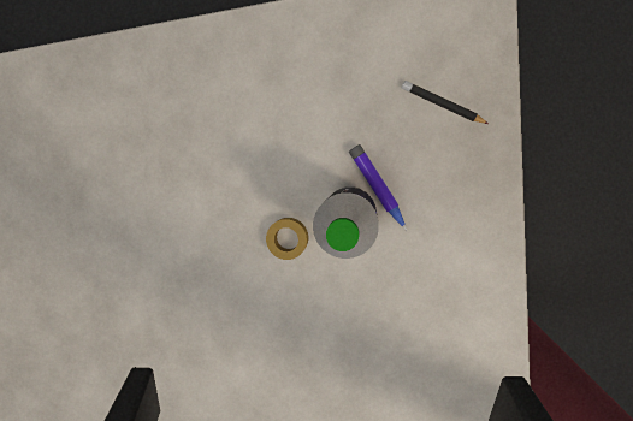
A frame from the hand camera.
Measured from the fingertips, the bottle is 28.5 cm away.
